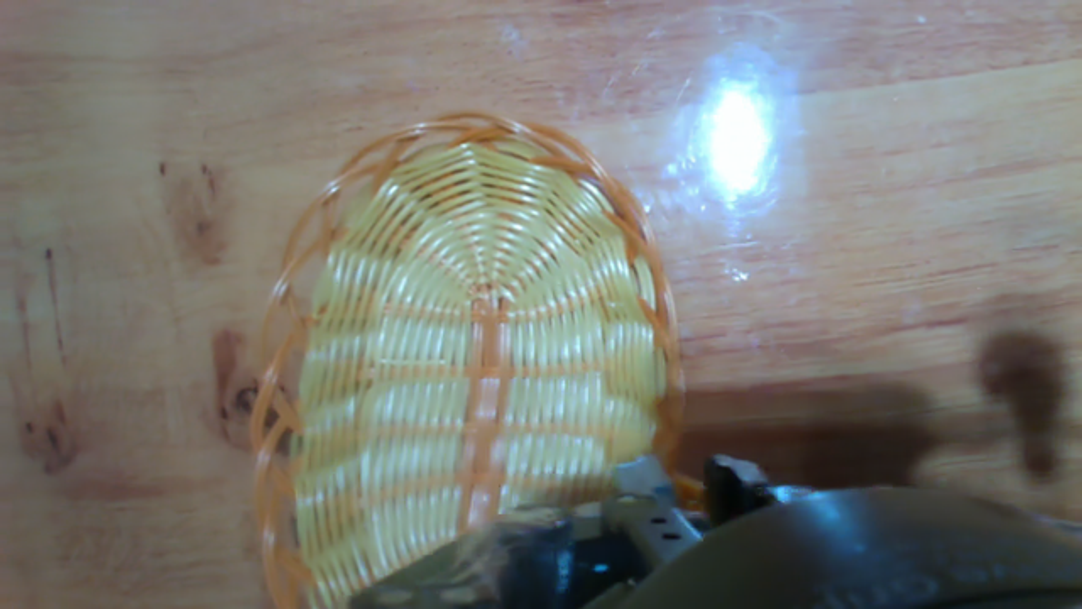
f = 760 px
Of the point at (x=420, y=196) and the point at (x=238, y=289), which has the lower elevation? The point at (x=238, y=289).
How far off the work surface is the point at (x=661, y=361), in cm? Around 2.3 cm.
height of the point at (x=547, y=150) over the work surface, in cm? Around 3.7 cm.
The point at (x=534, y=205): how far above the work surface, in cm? Around 1.8 cm.
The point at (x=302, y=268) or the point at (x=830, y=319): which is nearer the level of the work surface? The point at (x=830, y=319).
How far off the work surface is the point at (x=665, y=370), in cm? Around 2.1 cm.
